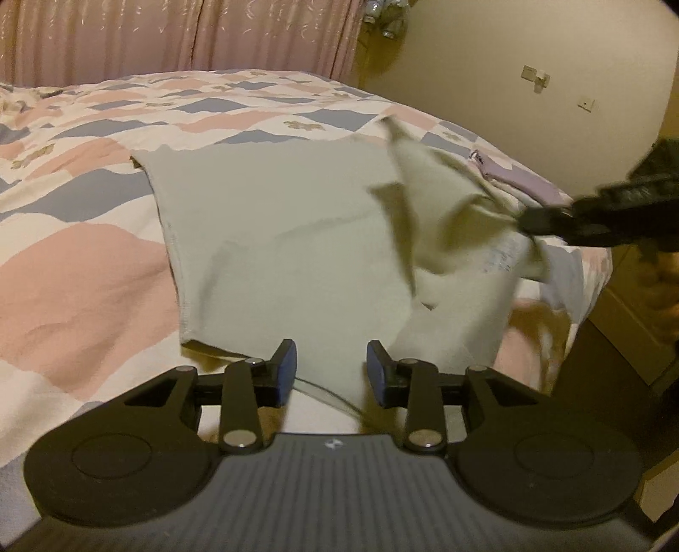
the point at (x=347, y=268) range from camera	0.23 meters.
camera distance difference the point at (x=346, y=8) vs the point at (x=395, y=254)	1.39 meters.
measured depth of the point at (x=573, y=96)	1.17 meters.
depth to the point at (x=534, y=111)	1.39 meters.
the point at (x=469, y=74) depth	1.64 meters.
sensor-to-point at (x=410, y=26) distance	1.81 meters.
